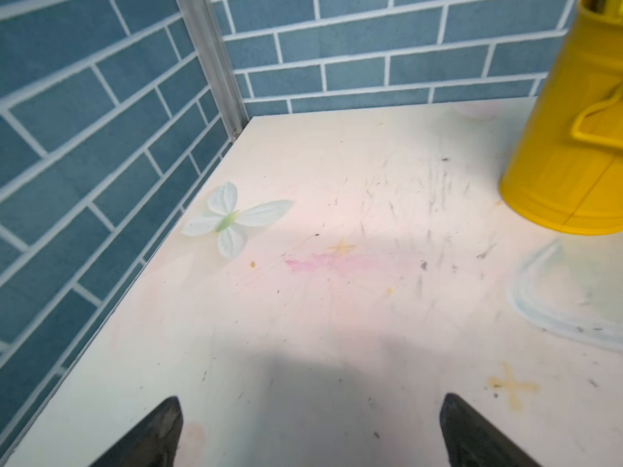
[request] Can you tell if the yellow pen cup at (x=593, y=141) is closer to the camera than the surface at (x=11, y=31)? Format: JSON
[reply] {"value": true}
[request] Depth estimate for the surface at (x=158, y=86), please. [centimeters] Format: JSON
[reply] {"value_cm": 35.1}
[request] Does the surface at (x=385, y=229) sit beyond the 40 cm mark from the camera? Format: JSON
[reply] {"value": false}
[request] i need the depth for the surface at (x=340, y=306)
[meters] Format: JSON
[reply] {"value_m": 0.188}
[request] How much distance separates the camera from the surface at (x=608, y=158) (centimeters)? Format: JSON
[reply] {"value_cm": 15.5}
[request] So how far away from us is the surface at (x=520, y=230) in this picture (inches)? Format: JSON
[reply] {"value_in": 8.2}
